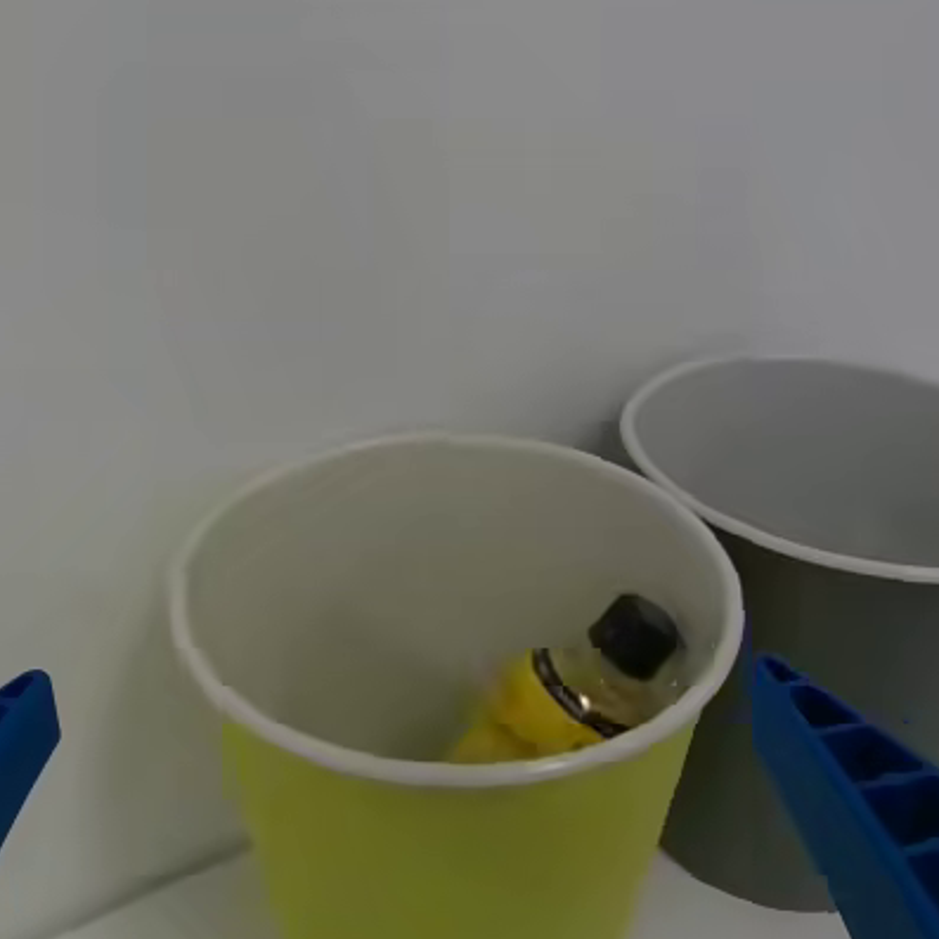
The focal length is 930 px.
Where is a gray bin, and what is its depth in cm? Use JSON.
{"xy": [855, 533], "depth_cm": 50.7}
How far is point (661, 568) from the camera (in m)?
0.377
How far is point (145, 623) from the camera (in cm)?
40.7
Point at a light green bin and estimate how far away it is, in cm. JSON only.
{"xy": [422, 937], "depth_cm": 31.3}
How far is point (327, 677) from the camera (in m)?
0.443
